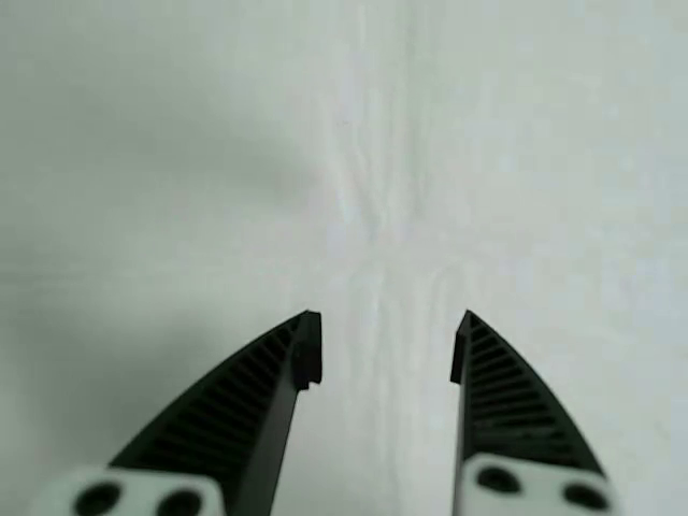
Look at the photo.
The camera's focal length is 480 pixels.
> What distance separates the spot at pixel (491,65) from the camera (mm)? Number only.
166
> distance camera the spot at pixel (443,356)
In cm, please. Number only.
20.2
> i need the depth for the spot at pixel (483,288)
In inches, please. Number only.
7.6
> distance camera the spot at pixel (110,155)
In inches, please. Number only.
7.0
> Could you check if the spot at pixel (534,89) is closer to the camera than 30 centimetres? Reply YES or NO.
YES
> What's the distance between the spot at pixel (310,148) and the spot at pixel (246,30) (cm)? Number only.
4.4
